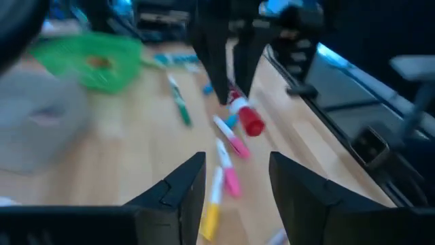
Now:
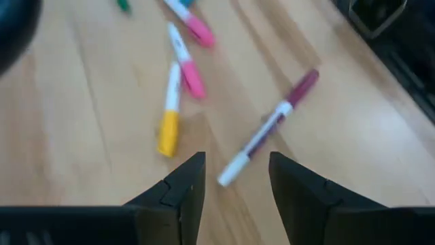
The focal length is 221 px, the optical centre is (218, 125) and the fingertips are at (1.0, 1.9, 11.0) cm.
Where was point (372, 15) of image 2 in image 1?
[366, 152]
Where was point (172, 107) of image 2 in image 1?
[215, 200]
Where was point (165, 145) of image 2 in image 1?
[207, 230]
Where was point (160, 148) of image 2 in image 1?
[203, 231]
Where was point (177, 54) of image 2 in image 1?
[222, 161]
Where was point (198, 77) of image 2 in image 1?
[237, 180]
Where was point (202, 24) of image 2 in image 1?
[242, 143]
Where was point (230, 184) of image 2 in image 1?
out of view
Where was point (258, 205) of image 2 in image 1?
out of view
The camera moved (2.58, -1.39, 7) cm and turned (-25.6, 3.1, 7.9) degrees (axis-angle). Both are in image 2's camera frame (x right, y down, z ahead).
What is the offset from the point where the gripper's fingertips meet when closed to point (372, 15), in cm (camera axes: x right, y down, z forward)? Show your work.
Match in image 1: (366, 152)
Lens distortion: small
Without the rotation = (366, 152) rotated by (25.6, -3.1, -7.9) degrees = (354, 30)
Parallax in x = 354 − 372 = -18 px
Pixels from centre = 354 − 218 = 136 px
Depth = (focal length × move right − pixels from centre × move ahead) / parallax = (221 × 2.58 − 136 × 7) / (-18) = (570.18 − 952) / (-18) = -381.82 / (-18) = 21.2 cm
Right of the camera ≈ 15.0 cm
Down from the camera ≈ -10.6 cm
From the fingertips = (right, down, depth) − fingertips = (15.0, -10.6, 21.2) − (1.0, 1.9, 11.0) = (14.0, -12.5, 10.2) cm
If I closed now, would that point be between the fingertips? no
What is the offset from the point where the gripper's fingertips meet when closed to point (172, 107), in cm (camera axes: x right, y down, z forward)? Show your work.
Match in image 1: (215, 200)
Lens distortion: small
Without the rotation = (215, 200) rotated by (25.6, -3.1, -7.9) degrees = (206, 99)
Parallax in x = 206 − 172 = 34 px
Pixels from centre = 206 − 218 = -12 px
Depth = (focal length × move right − pixels from centre × move ahead) / parallax = (221 × 2.58 − (-12) × 7) / 34 = (570.18 − (-84)) / 34 = 654.18 / 34 = 19.2 cm
Right of the camera = (x − centre x) × depth / focal length = (172 − 218) × 19.2 / 221 = -4.0 cm
Down from the camera = (y − centre y) × depth / focal length = (107 − 125) × 19.2 / 221 = -1.6 cm
From the fingertips = (right, down, depth) − fingertips = (-4.0, -1.6, 19.2) − (1.0, 1.9, 11.0) = (-5.0, -3.5, 8.2) cm
If I closed now, would that point be between the fingertips? no
